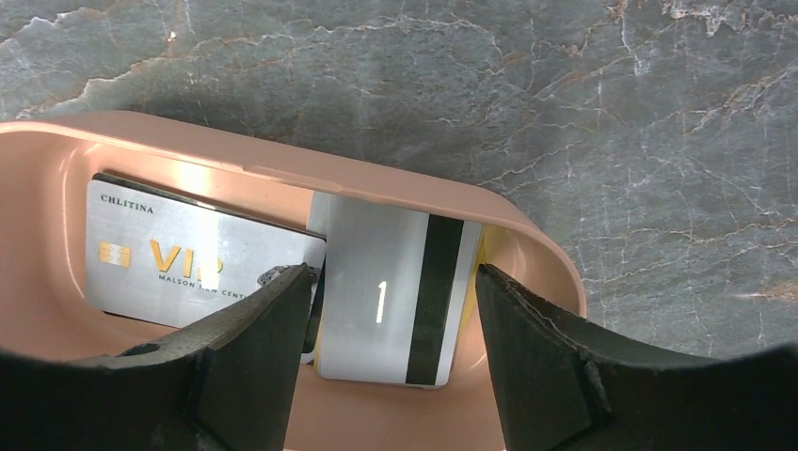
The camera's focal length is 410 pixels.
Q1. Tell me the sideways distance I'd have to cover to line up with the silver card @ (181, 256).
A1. Left by 7.9cm.

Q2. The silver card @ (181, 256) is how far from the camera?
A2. 15.0cm.

